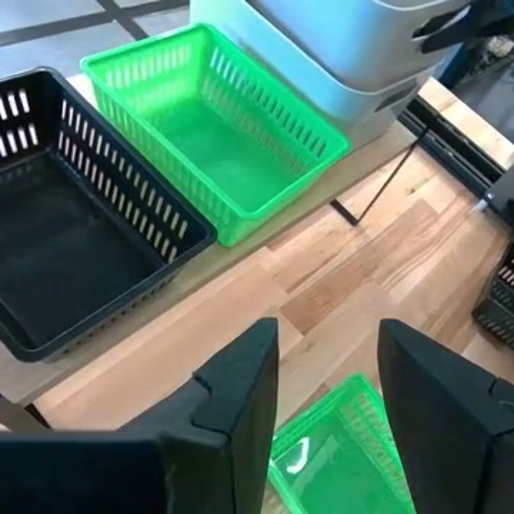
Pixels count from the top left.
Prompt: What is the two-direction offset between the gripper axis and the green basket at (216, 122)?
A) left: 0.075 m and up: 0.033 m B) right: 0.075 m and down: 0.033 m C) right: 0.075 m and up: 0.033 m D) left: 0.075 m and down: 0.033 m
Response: A

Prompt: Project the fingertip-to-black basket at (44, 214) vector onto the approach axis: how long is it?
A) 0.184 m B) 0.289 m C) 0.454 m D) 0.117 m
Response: A

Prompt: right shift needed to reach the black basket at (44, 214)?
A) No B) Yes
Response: A

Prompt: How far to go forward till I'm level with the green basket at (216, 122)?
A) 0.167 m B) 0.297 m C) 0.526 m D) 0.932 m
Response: B

